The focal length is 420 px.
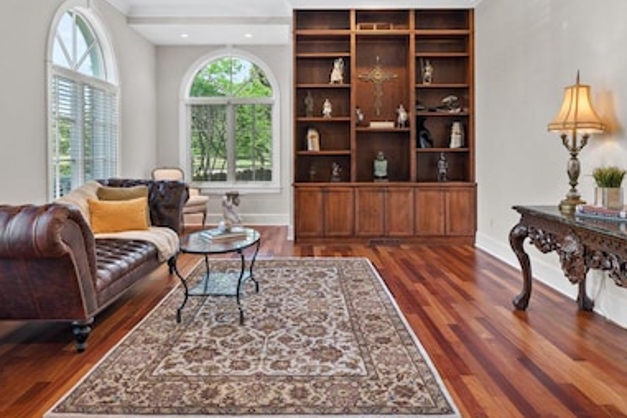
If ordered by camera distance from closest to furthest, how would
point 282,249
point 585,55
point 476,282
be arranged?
point 585,55 < point 476,282 < point 282,249

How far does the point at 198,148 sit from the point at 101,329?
13.7ft

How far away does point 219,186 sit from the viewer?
6.54 metres

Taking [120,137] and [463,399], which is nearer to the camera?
[463,399]

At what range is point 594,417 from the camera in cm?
191

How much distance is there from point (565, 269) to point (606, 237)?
0.43 m

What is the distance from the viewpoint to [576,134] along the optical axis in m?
2.75

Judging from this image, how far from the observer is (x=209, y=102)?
6.36m

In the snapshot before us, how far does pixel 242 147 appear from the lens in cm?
648

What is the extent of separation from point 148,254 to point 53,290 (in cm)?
84

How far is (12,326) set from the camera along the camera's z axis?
2.80m

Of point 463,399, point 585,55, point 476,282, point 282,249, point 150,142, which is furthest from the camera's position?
point 150,142

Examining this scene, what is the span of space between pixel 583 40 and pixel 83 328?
12.5 ft

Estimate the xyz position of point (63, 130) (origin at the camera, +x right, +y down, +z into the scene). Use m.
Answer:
(-2.48, -0.79, 4.01)

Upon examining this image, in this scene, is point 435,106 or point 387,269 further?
point 435,106

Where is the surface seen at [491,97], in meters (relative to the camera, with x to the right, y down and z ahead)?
(1.95, -1.24, 4.49)

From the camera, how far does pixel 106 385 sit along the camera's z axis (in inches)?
82.3

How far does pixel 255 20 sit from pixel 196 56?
148 cm

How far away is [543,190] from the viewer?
3.56 m

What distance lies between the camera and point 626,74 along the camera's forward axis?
8.50 ft

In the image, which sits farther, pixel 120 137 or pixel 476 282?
pixel 120 137

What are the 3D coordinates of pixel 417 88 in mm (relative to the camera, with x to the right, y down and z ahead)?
(1293, -1538, 5079)

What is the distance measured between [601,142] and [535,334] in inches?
54.4
